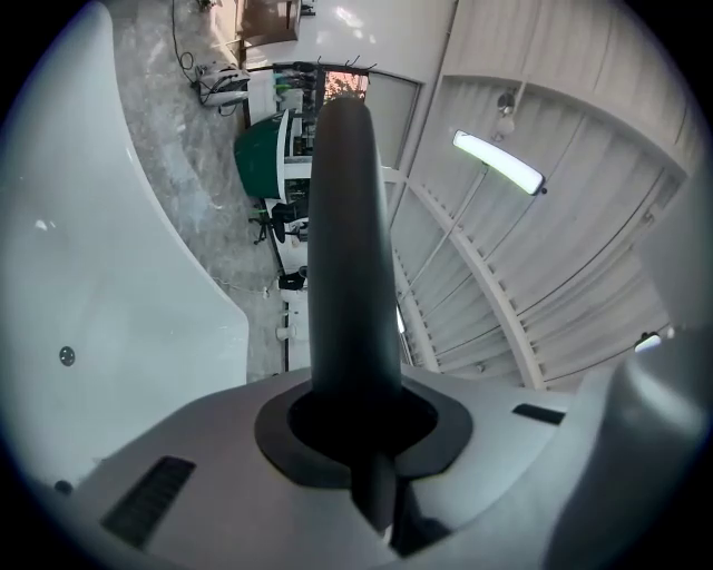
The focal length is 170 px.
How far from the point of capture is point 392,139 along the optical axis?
232.8cm

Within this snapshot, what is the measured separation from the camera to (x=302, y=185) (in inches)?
109.36

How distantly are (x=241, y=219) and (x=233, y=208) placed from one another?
24.6cm

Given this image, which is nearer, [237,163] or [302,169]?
[237,163]

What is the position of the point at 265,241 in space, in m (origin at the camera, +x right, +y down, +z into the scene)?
(-1.770, -0.742, 2.983)

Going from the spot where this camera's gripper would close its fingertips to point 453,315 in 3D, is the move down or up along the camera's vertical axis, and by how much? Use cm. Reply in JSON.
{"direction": "down", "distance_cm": 47.3}

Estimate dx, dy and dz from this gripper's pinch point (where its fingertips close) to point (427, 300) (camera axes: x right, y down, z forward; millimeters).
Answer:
(1243, 319, 2746)

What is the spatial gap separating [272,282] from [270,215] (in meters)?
1.374

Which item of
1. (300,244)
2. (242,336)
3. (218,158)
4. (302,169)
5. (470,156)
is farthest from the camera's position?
(300,244)

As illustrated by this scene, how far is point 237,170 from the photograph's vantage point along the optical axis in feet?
5.608

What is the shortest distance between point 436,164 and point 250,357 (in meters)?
3.942

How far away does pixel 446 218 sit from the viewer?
208.0 centimetres

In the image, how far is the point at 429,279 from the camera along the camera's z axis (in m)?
2.751

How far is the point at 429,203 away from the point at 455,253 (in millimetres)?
849

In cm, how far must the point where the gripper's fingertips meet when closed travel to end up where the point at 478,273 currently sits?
193.6

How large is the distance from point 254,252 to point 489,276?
10.583ft

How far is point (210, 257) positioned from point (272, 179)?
1322 mm

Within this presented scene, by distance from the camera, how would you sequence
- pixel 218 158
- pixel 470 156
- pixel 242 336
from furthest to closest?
pixel 470 156
pixel 218 158
pixel 242 336

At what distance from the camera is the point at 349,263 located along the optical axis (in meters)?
0.047

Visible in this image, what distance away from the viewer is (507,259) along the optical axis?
1.377 meters

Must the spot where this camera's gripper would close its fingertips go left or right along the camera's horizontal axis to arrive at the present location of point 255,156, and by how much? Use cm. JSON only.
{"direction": "left", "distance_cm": 126.5}

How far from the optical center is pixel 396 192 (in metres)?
3.081

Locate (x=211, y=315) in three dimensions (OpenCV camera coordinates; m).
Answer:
(-0.781, 0.196, 0.723)

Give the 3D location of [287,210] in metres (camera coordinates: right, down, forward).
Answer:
(-1.093, -1.083, 2.444)

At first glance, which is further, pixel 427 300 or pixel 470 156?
pixel 427 300

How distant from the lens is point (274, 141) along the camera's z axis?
5.031ft

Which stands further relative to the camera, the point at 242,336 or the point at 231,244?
the point at 231,244
